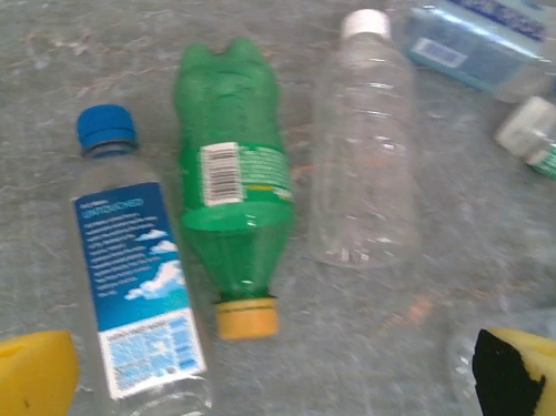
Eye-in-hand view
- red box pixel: not visible
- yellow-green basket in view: no
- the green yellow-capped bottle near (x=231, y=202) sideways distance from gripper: 2 cm to the left
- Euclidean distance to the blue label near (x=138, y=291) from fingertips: 11 cm
